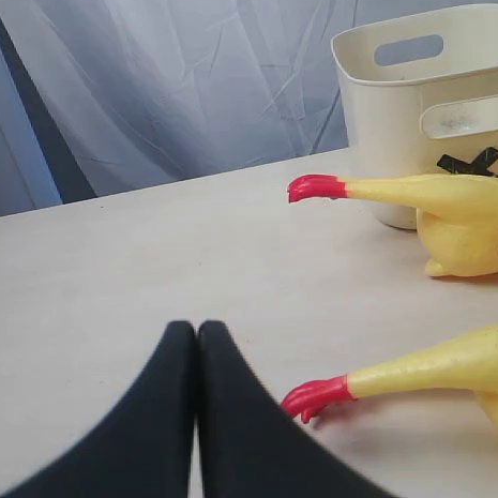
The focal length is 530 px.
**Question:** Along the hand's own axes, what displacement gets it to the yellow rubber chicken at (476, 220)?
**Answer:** The gripper should go 20.1 cm to the right, 6.4 cm down and 25.5 cm forward.

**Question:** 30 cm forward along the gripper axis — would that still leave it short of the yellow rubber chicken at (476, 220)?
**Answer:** no

